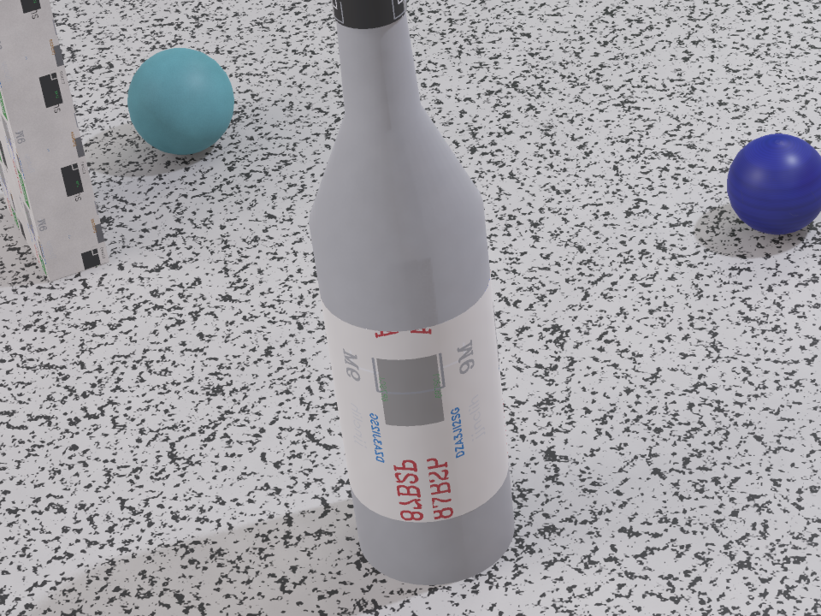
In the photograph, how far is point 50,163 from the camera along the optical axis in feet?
3.823

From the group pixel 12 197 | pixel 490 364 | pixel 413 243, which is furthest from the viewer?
pixel 12 197

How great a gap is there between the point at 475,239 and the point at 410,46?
9.1cm

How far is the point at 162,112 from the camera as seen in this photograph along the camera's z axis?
4.143 ft

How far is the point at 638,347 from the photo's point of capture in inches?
43.28

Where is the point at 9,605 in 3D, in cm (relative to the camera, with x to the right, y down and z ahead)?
(-19.2, 14.2, 98.8)

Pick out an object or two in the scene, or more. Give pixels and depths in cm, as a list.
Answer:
- ball (776, 184): 113.2 cm

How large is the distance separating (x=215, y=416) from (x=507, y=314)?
17.2 cm

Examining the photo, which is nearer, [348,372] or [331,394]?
[348,372]

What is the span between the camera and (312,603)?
0.968 meters

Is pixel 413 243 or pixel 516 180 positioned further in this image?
pixel 516 180

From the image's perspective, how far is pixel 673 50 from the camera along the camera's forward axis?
134.9cm

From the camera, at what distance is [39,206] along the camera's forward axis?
1.177 m

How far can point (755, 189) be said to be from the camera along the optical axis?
1137 mm

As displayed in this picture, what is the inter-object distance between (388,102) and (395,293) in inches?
3.26

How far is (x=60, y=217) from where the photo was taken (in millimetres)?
1186

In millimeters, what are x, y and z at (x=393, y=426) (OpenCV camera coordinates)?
(-7, 53, 914)

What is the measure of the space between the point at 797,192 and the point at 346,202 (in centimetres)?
36.3
